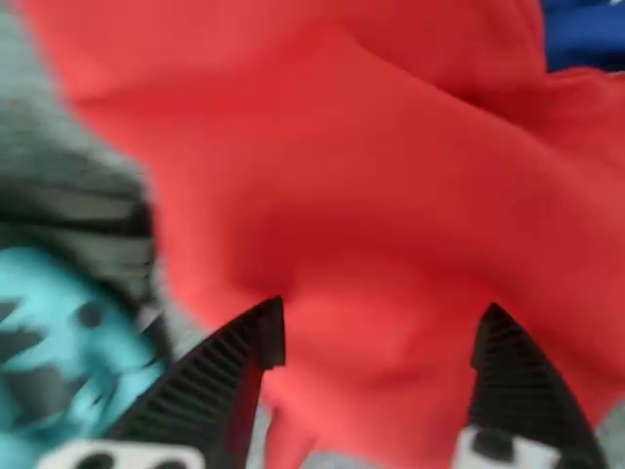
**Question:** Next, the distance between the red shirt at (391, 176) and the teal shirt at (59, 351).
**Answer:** Approx. 135 millimeters

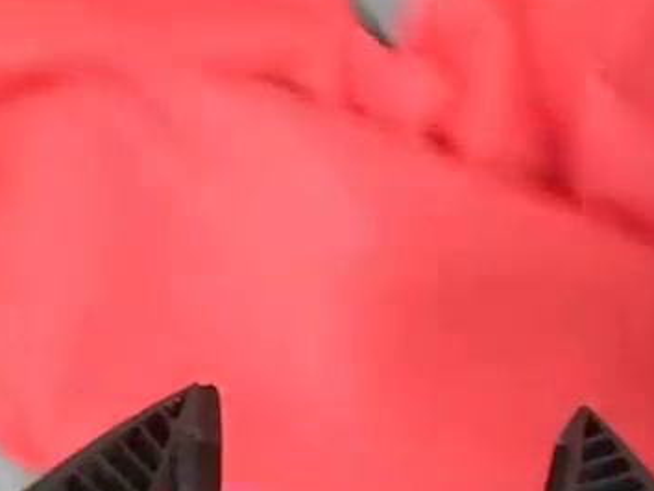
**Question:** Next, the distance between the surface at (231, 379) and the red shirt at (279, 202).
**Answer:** Approx. 55 millimeters

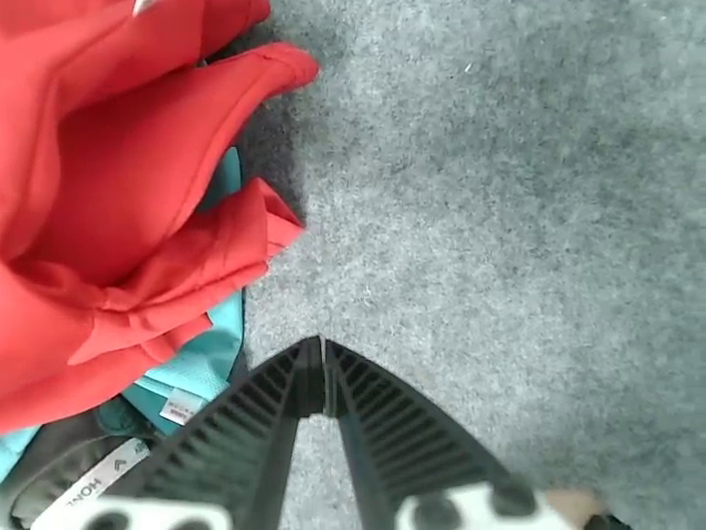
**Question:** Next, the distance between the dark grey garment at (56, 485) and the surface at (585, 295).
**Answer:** Approx. 219 millimeters

